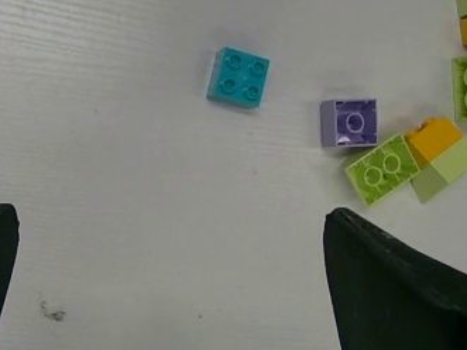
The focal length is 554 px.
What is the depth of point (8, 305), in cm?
33.5
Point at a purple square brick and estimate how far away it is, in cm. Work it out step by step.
Pixel: (349, 121)
Opposite edges: (320, 124), (377, 124)
Size in the image = 377 - 320 = 57 px
Actual size ≈ 3.7 cm
Distance from the camera = focal length · actual size / size in the image = 554 · 3.7 / 57 = 36.0 cm
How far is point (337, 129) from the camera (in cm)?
36.3
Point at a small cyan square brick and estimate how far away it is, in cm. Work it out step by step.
Pixel: (241, 76)
Opposite edges: (231, 105), (244, 52)
Size in the image = √((244 - 231)² + (105 - 52)²) = 55 px
Actual size ≈ 3.5 cm
Distance from the camera = focal length · actual size / size in the image = 554 · 3.5 / 55 = 35.3 cm
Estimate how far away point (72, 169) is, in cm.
34.4
